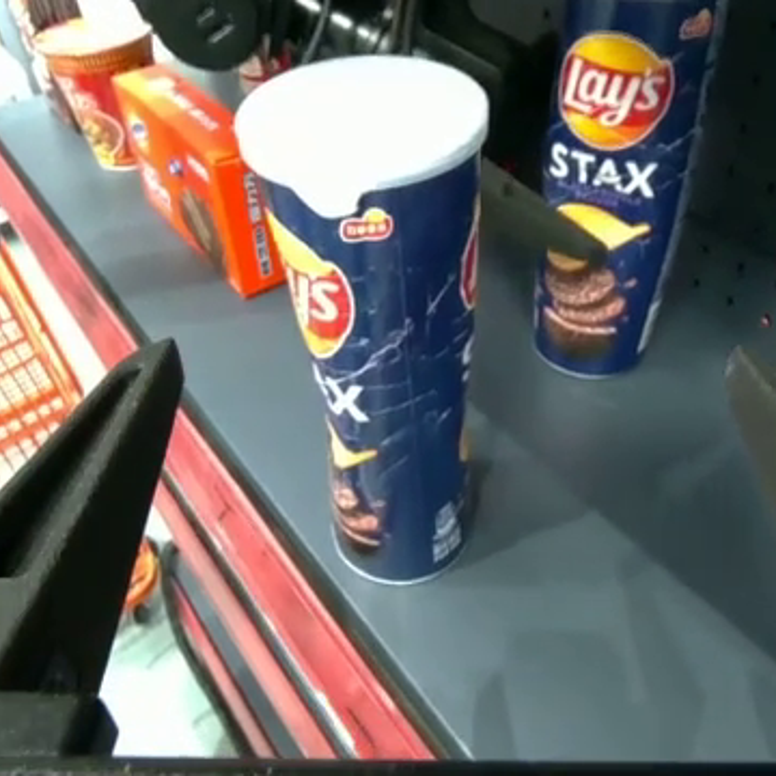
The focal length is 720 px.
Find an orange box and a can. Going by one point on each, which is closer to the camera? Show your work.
Orange box: pixel (199, 179), depth ≈ 44.2 cm
Can: pixel (639, 42), depth ≈ 28.3 cm
Depths: 28.3 < 44.2
Closer: can
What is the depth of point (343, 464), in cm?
26.0
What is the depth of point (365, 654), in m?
0.299
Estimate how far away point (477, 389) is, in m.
0.410
